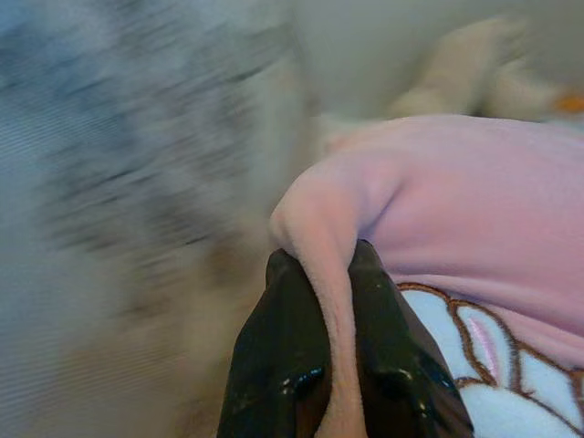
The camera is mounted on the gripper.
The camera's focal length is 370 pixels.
Operator: Need to know if the point at [404, 324] is further from the camera than the point at [431, 279]. Reply YES or NO.
Robot: NO
Operator: the point at [477, 238] further from lens than the point at [336, 370]
Reply YES or NO.
Robot: YES
Operator: What's the distance from my viewpoint to the point at [462, 349]?
Robot: 9.1 centimeters
